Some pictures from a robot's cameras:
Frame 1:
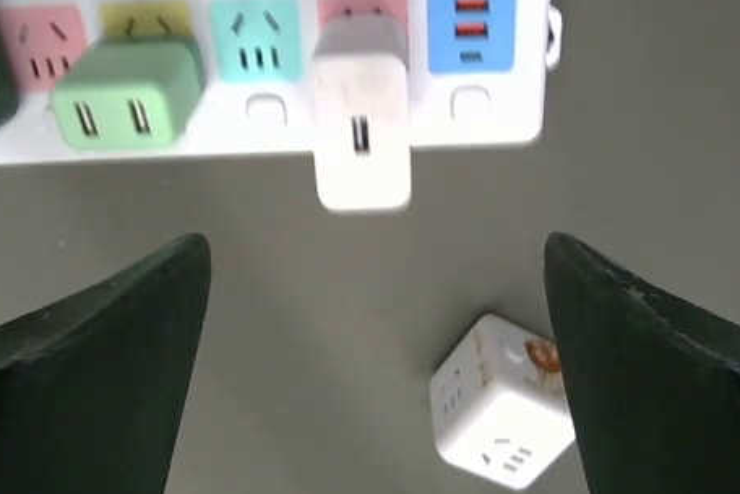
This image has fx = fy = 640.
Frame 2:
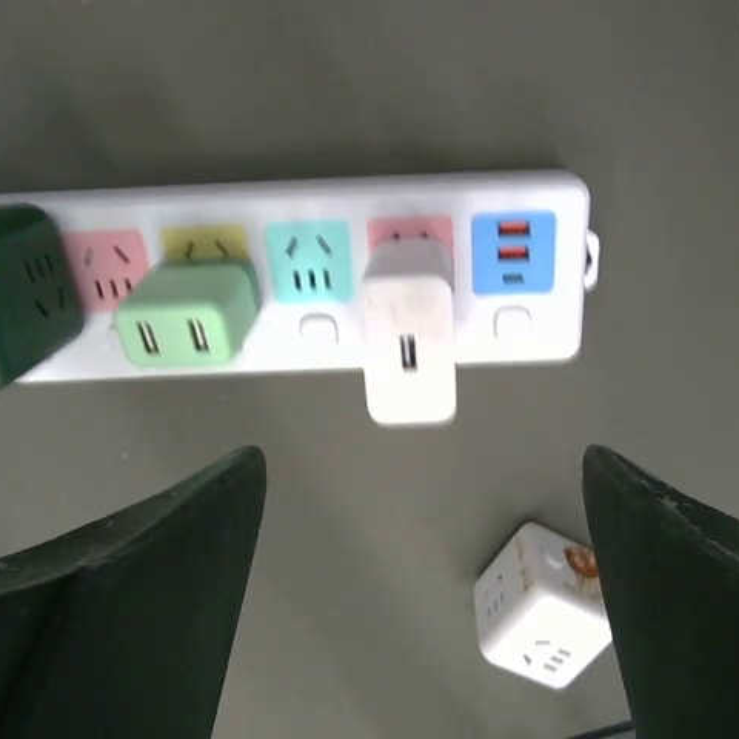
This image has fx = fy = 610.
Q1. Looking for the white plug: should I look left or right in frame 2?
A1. Right

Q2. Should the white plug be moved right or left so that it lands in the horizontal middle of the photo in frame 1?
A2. Left

